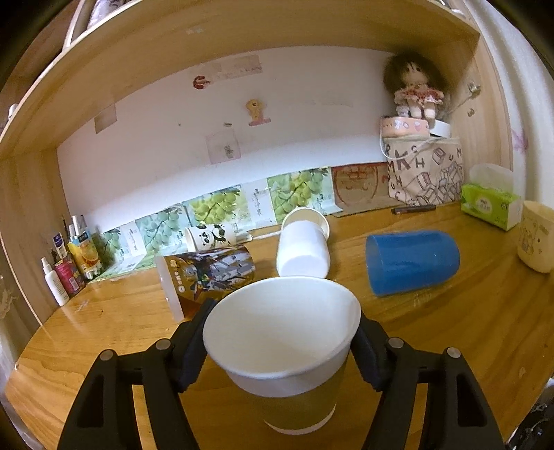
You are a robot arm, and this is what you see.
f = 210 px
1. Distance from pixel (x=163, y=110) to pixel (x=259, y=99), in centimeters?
23.1 centimeters
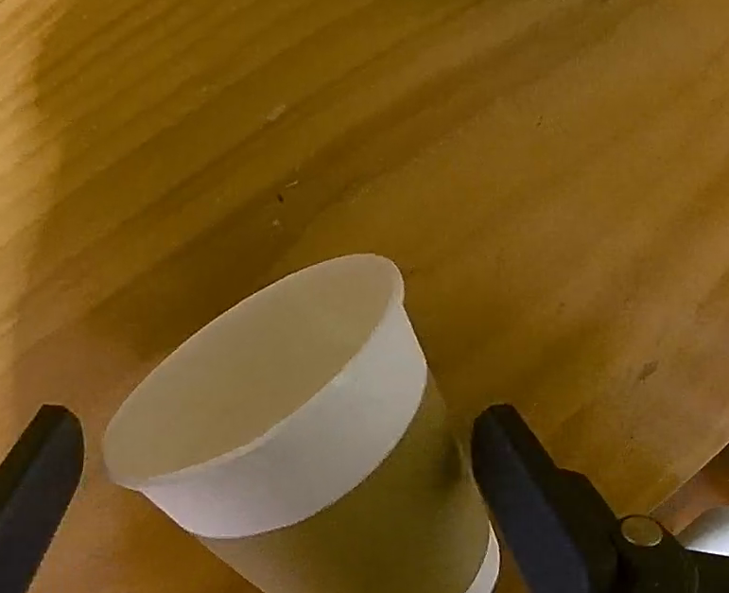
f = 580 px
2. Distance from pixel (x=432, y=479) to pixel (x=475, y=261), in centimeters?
7.4 centimeters
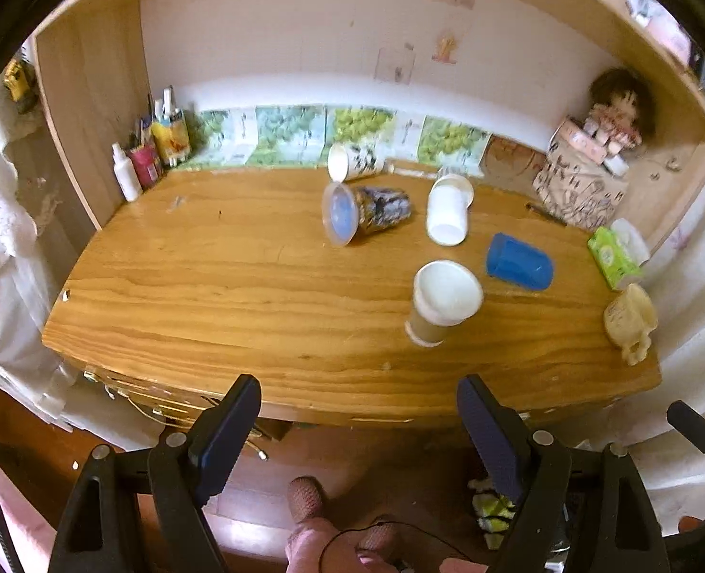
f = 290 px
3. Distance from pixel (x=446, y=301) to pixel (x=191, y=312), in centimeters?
30.4 centimeters
